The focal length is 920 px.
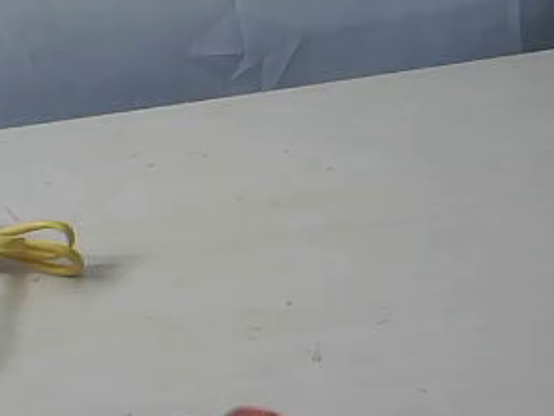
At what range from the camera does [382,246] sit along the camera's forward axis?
0.502 meters

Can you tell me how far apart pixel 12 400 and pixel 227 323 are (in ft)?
0.358

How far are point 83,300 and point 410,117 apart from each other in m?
0.270

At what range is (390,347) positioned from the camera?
0.429 meters

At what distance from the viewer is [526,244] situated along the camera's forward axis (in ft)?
1.611

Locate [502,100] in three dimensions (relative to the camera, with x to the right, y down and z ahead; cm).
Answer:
(15.3, -7.3, 64.0)

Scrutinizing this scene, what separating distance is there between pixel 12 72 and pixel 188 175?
9.20 inches

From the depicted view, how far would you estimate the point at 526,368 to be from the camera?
0.410 meters

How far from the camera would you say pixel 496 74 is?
2.235ft

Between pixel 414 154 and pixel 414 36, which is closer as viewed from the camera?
pixel 414 154

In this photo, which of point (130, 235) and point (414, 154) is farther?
point (414, 154)

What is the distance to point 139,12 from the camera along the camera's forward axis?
2.388ft

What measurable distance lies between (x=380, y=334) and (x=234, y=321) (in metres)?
0.072

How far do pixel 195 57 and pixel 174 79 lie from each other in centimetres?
2.6

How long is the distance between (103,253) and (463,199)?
208 mm

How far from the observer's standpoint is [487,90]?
65.8 centimetres

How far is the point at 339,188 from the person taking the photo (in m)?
0.560

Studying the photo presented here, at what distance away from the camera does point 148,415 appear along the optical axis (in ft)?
1.317

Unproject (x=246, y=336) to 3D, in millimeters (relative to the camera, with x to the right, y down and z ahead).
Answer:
(-15, 62, 444)

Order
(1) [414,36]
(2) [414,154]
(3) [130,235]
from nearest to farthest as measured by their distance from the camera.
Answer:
(3) [130,235] → (2) [414,154] → (1) [414,36]

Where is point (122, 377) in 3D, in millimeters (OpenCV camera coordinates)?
(-72, 79, 425)

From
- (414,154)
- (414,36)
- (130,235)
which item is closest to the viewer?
(130,235)
